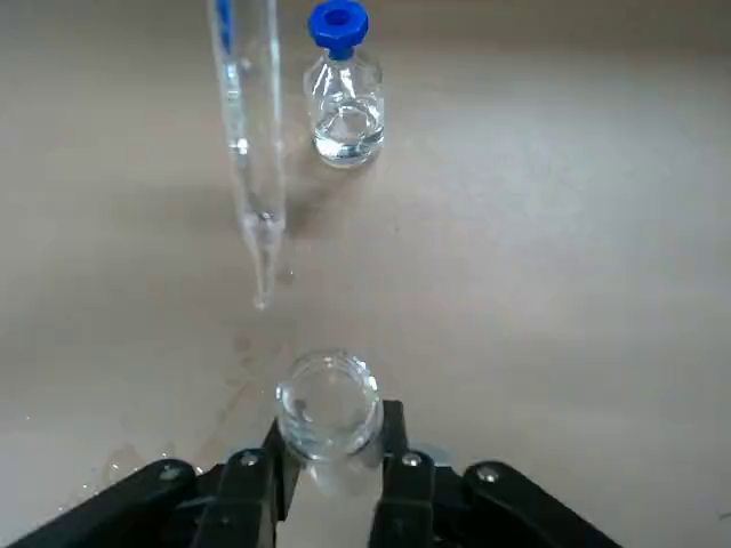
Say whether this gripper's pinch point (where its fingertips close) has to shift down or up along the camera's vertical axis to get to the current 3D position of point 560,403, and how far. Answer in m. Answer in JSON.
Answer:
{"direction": "down", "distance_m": 0.025}

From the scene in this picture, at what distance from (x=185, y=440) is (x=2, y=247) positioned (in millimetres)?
216

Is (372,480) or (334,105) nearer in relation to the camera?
(372,480)

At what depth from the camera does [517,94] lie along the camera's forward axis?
1.234 ft

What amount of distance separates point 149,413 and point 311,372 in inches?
7.78

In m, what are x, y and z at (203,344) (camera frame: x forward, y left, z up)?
(0.296, 0.109, -0.043)

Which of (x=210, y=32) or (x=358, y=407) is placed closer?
(x=358, y=407)

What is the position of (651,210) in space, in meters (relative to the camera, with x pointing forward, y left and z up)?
(0.324, -0.210, 0.052)

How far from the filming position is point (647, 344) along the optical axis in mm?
283

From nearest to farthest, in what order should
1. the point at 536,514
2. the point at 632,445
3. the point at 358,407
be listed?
the point at 536,514, the point at 358,407, the point at 632,445

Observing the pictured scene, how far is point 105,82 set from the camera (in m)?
0.402

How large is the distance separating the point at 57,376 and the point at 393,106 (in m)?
0.321

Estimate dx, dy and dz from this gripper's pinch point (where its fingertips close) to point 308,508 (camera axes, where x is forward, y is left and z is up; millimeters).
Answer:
(96, 25, -80)

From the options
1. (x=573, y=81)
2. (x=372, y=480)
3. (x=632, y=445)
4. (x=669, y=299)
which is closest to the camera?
(x=372, y=480)

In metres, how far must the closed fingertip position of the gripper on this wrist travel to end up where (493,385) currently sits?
0.150

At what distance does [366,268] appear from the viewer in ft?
1.030

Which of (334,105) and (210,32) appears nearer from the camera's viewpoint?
(334,105)

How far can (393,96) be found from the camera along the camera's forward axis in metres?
0.381

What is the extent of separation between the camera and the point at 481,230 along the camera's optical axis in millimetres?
323

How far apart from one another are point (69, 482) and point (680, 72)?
21.75 inches

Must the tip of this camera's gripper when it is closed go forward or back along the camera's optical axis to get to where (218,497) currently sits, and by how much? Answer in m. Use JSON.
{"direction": "back", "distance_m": 0.066}

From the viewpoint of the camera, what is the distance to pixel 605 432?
0.263 m

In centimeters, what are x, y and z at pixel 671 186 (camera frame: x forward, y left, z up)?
(33.2, -22.9, 7.1)

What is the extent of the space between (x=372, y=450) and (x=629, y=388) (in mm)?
216

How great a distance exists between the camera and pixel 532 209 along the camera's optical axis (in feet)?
1.077

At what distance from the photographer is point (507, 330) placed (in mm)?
291

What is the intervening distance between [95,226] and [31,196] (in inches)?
2.63
